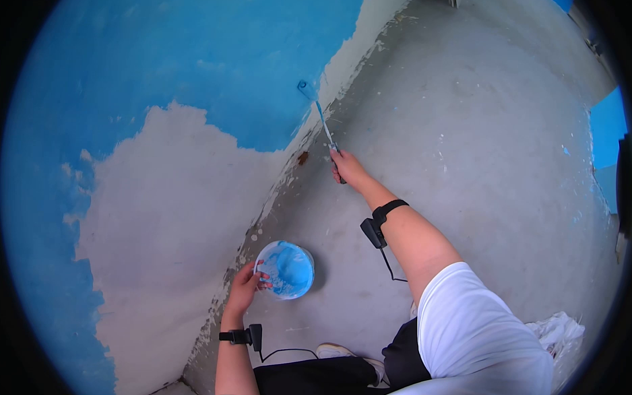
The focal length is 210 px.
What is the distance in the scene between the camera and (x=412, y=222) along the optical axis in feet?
1.009

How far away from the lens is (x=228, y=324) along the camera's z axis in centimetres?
37.6

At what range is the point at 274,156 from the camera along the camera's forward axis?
0.634 meters

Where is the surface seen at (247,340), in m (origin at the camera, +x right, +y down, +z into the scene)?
(-0.156, 0.333, 0.378)

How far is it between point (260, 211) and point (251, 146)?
0.305 metres

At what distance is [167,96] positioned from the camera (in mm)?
238

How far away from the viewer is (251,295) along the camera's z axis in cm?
45.5

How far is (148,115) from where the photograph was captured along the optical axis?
0.744 feet

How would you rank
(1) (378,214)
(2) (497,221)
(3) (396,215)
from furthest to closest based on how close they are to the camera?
(2) (497,221)
(1) (378,214)
(3) (396,215)

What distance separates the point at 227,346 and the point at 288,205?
510mm

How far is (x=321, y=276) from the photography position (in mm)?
685

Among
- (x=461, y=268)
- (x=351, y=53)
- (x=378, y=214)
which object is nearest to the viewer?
(x=461, y=268)

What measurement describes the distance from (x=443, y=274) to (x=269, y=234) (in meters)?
0.622

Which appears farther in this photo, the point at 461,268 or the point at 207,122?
the point at 207,122

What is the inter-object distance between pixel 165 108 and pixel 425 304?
481 mm

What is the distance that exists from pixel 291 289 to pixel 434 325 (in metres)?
0.513

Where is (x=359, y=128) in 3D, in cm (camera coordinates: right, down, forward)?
(15.3, -24.0, 68.5)

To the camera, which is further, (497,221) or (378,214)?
(497,221)

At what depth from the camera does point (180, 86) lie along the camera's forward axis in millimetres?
249

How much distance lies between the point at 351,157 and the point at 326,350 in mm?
668

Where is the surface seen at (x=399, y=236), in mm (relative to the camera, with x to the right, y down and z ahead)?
(138, 66, 321)

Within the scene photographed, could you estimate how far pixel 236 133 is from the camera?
43.3 cm

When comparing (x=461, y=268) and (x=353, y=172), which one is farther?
(x=353, y=172)
